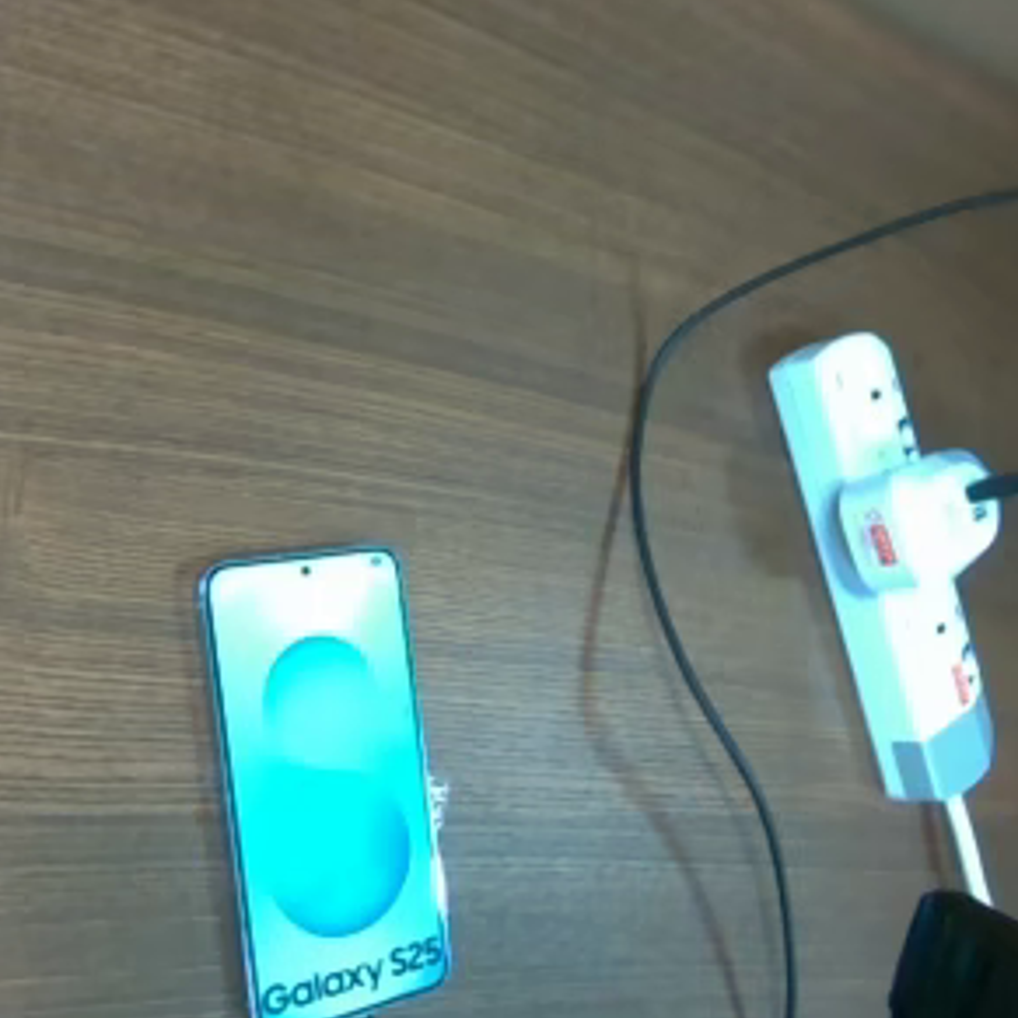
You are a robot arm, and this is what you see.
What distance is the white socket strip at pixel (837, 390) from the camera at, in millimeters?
In this image, the depth of the white socket strip at pixel (837, 390) is roughly 482 millimeters.
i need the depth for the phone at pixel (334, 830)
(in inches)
The z-distance from the camera to the phone at pixel (334, 830) is 14.2 inches.
